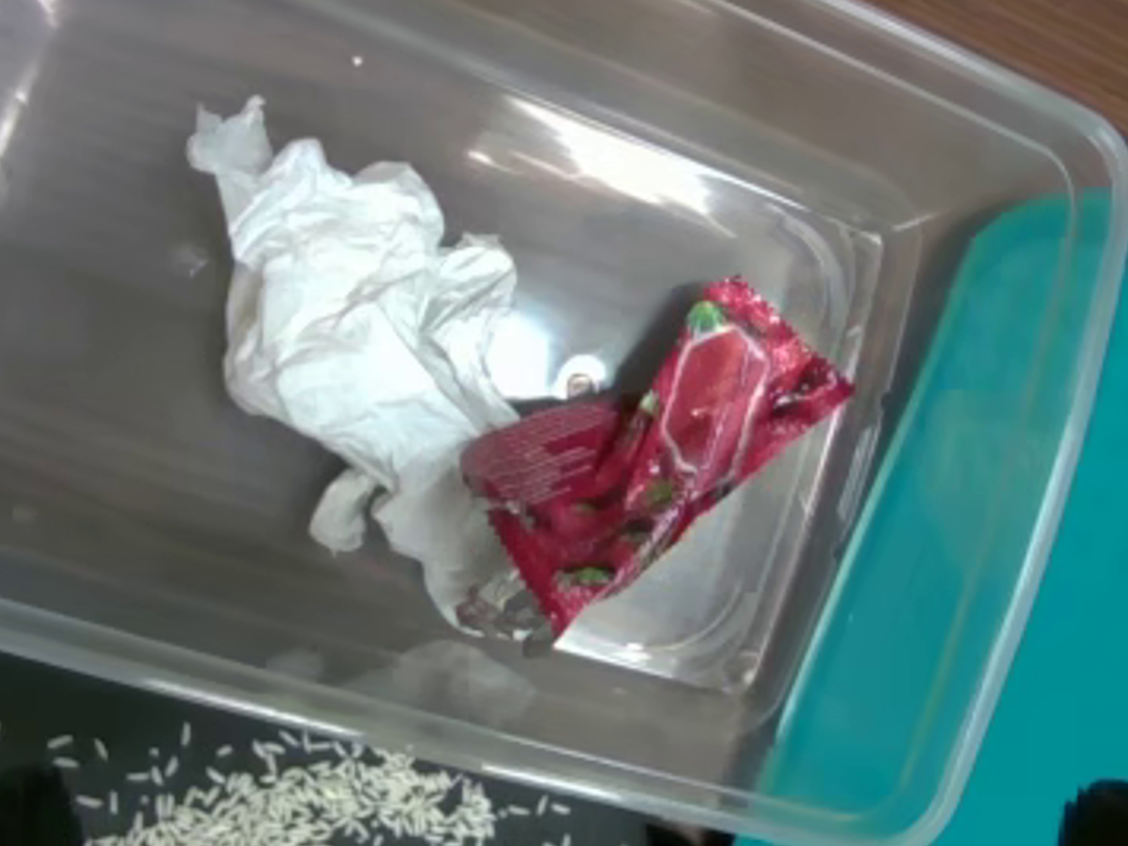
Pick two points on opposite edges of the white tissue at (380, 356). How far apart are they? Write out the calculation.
Real span ≈ 7.1 cm
Edges: (226, 382), (489, 339)
Span in pixels = √((489 − 226)² + (382 − 339)²) = 266 px
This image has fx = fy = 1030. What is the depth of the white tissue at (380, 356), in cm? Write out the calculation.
Depth = focal length × real span ÷ span in pixels = 1030 × 7.1 ÷ 266 = 27.5 cm
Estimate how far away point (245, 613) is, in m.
0.302
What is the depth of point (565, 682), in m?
0.323
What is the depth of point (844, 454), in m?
0.339
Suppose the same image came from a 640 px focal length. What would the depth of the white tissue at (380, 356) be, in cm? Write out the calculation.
Depth = focal length × real span ÷ span in pixels = 640 × 7.1 ÷ 266 = 17.1 cm
